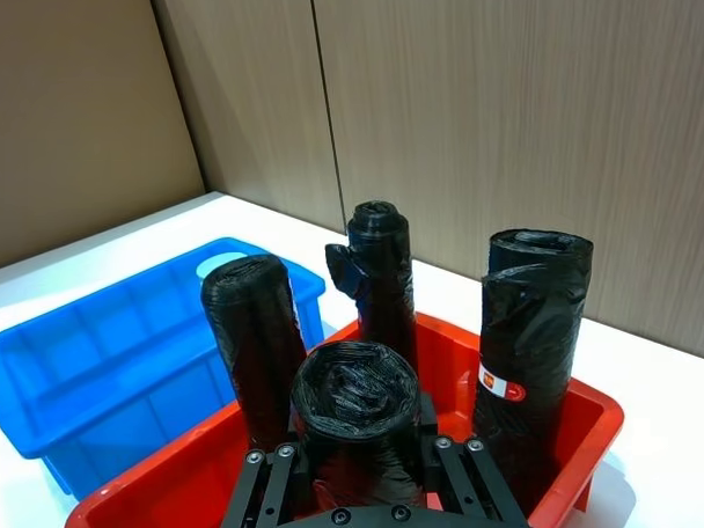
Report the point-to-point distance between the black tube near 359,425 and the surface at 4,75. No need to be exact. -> about 30 inches
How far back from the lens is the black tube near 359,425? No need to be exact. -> about 5 inches
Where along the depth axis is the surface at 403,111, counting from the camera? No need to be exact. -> about 19 inches
